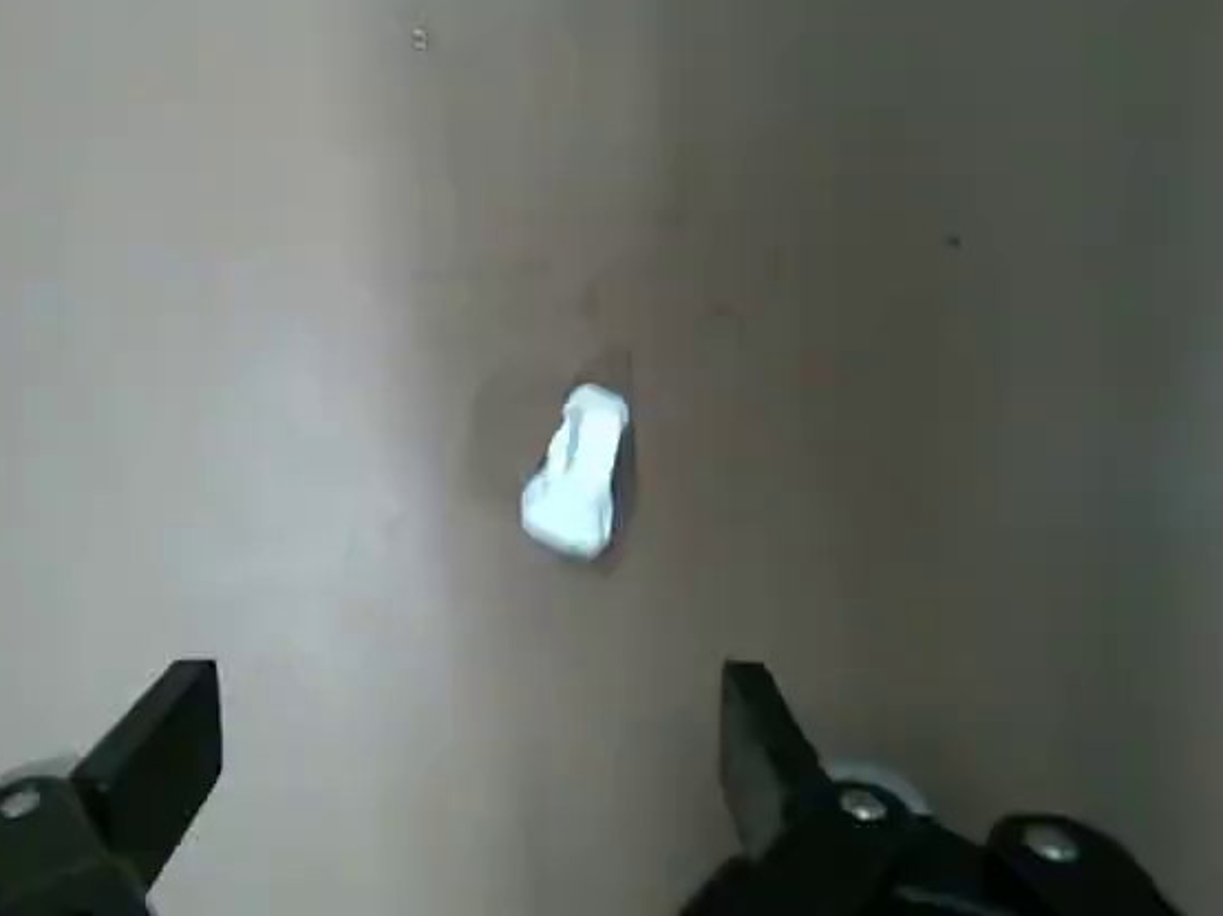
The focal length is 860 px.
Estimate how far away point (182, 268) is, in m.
0.287
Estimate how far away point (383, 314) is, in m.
0.291
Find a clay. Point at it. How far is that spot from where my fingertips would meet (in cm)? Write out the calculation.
Where the fingertips would meet: pixel (475, 676), depth ≈ 15.6 cm
Clay: pixel (579, 471), depth ≈ 29.3 cm
Forward = object depth - fingertip depth = 29.3 - 15.6 = 13.7 cm
Right of the fingertips ≈ 2.8 cm
Down from the fingertips ≈ -2.6 cm
Total distance = √(forward² + right² + down²) = √(13.7² + 2.8² + (-2.6)²) = 14.2 cm
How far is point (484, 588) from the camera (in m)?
0.308
